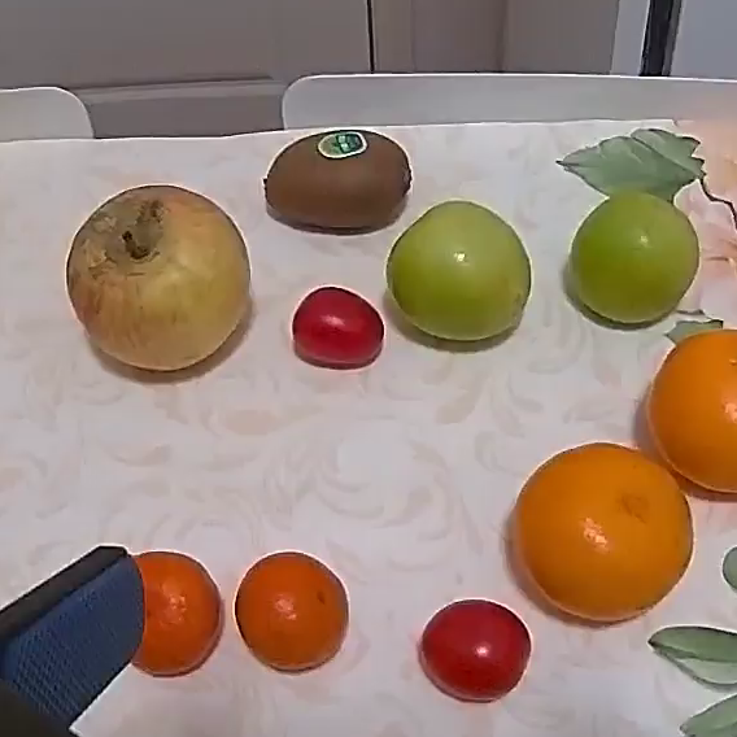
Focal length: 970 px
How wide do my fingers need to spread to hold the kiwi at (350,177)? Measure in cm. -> 5 centimetres
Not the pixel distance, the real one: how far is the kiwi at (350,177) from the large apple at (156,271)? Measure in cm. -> 11 centimetres
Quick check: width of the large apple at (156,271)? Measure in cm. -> 7 centimetres
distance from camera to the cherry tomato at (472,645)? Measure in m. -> 0.28 metres
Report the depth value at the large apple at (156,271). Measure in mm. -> 341 millimetres
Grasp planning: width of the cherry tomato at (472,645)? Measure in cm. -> 3 centimetres
